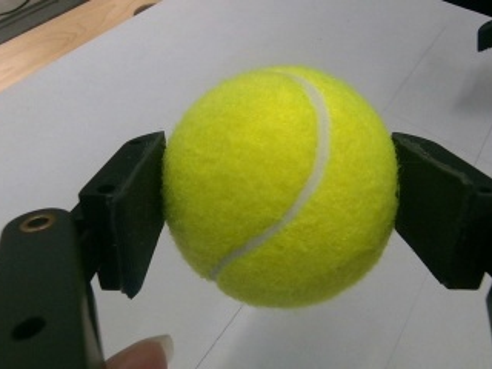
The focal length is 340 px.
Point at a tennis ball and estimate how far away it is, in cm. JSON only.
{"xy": [280, 169], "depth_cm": 8.1}
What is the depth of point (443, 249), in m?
0.08
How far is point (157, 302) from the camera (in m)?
0.21
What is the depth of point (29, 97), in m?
0.31
